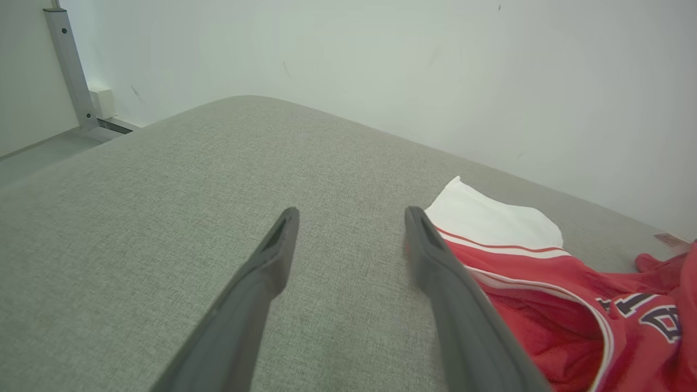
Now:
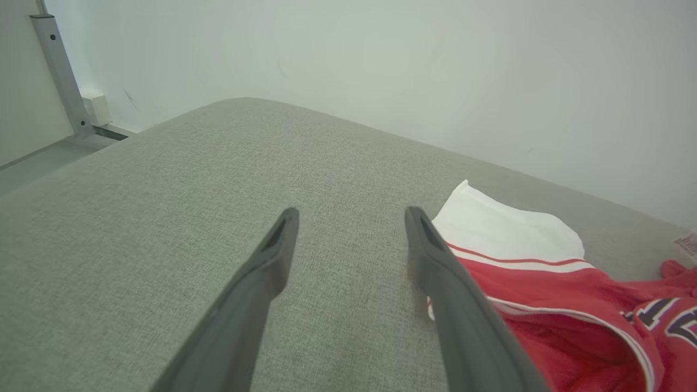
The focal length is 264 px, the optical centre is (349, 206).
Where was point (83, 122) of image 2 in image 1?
[88, 114]
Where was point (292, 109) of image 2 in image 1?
[296, 107]
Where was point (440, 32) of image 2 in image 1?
[438, 40]
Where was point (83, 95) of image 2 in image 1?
[89, 88]
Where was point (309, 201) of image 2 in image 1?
[314, 189]
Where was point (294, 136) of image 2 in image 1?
[300, 132]
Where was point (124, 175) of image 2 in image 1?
[144, 160]
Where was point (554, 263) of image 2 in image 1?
[535, 250]
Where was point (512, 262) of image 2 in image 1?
[496, 247]
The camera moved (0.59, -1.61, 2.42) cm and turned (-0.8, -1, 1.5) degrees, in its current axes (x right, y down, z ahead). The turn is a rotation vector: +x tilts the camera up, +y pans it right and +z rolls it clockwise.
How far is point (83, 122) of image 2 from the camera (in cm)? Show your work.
Same point in image 1: (88, 114)
Lens distortion: too large to triangulate
Depth by eye ≈ 67.9 cm
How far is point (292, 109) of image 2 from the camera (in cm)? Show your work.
Same point in image 1: (296, 107)
Lens distortion: small
Without the rotation = (296, 107) rotated by (0.8, 1, -1.5) degrees = (298, 104)
Shift in x = 298 − 292 = 6 px, too small to triangulate
Depth by eye ≈ 45.6 cm
